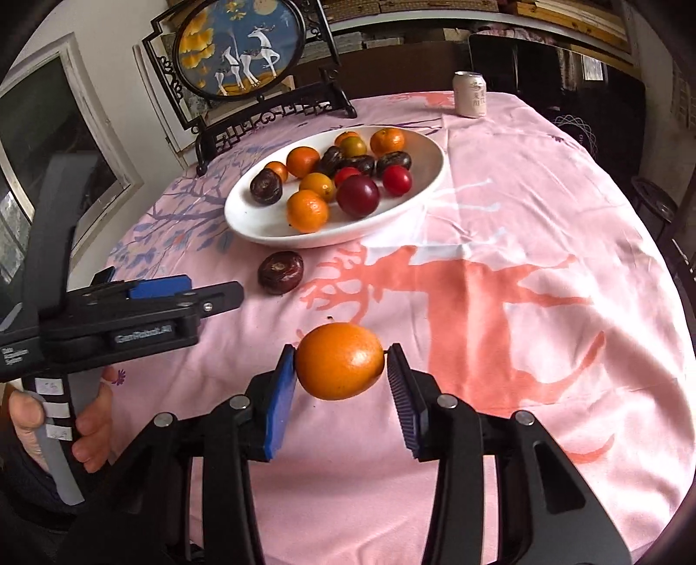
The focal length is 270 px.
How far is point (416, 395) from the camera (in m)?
0.081
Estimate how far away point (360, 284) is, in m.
0.206
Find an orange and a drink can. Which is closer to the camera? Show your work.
Orange: pixel (339, 360), depth: about 10.4 cm
Drink can: pixel (467, 85), depth: about 34.0 cm
Compare the depths: 10.4 < 34.0
Closer to the camera: orange
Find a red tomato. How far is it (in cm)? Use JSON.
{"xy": [397, 181], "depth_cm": 24.1}
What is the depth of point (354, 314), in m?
0.190
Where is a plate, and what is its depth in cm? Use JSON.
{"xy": [255, 222], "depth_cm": 28.0}
